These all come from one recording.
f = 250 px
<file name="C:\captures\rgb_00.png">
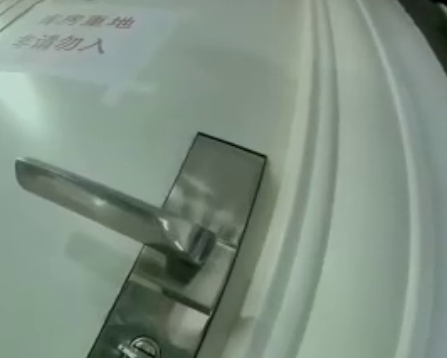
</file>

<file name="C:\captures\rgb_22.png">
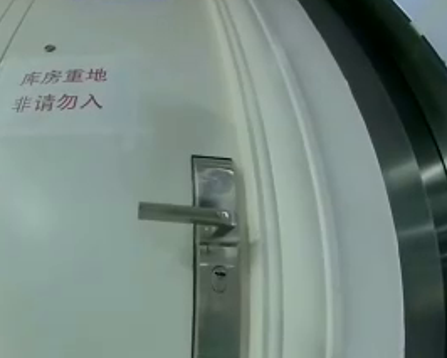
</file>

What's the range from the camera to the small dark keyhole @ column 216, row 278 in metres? 0.345m.
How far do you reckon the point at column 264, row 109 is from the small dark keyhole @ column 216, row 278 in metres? 0.305m.
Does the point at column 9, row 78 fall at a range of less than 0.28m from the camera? No.
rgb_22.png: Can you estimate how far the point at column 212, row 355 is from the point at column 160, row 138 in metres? 0.356m.
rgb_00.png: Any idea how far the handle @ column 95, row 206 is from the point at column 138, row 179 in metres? 0.094m.
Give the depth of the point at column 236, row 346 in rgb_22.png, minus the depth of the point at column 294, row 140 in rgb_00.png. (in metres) 0.049m.
